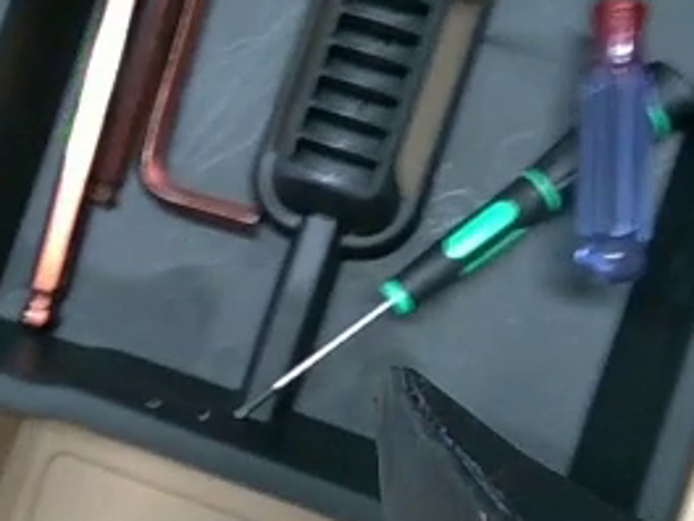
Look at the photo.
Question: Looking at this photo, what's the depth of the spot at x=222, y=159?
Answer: about 29.8 cm

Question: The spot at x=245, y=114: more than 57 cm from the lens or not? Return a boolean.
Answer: false

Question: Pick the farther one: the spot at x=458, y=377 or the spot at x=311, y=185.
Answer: the spot at x=458, y=377

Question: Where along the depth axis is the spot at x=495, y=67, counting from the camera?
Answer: about 29.9 cm

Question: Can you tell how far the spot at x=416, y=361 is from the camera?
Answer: about 29.5 cm

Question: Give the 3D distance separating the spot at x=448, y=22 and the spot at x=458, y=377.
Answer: about 9.8 cm

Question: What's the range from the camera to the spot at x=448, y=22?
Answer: about 28.3 cm

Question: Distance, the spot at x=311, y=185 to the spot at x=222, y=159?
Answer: about 5.8 cm

